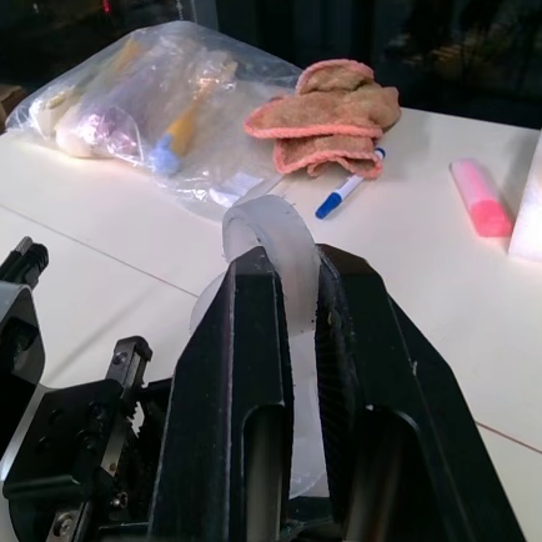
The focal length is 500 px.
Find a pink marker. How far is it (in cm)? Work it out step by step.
Pixel: (473, 182)
Endpoints: (466, 206), (495, 192)
Apparent size = √((495 - 466)² + (206 - 192)²) = 32 px
Real size ≈ 2.8 cm
Distance = focal length × real size / apparent size = 500 × 2.8 / 32 = 43.8 cm
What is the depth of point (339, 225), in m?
0.49
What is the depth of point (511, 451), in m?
0.30
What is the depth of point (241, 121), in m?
0.58
